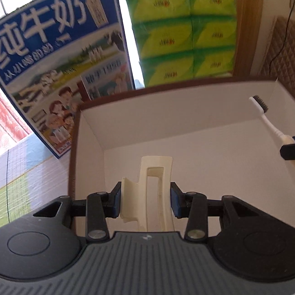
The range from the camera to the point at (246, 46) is 58.1 cm.
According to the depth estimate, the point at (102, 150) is 30.7 cm from the camera.
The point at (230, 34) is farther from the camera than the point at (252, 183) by 7.2 cm.
